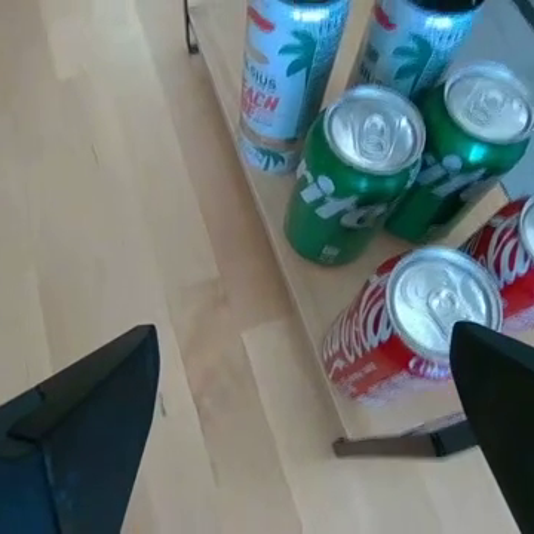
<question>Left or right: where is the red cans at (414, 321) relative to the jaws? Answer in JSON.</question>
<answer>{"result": "right"}</answer>
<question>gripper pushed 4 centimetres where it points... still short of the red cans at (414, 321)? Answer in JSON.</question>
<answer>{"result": true}</answer>
